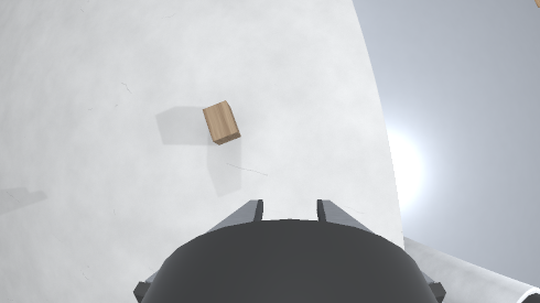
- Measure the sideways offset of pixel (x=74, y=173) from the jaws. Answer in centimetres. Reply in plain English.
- Measured left/right from the fingertips, pixel (x=74, y=173) sits 24.8 cm left.
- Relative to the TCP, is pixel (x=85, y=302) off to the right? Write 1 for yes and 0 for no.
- 0
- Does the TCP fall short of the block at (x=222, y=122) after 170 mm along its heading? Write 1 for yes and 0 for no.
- 0
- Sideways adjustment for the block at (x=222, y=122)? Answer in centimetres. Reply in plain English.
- The left-right offset of the block at (x=222, y=122) with respect to the end effector is 5.9 cm left.
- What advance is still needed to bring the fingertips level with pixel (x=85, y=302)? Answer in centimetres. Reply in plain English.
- Moving straight along its axis, the tool tip reaches the level of pixel (x=85, y=302) after 3.4 cm.
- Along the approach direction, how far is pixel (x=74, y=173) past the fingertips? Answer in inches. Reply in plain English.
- Ignoring sideways offset, pixel (x=74, y=173) is ahead of the fingertips along the gripper's axis by 3.9 in.
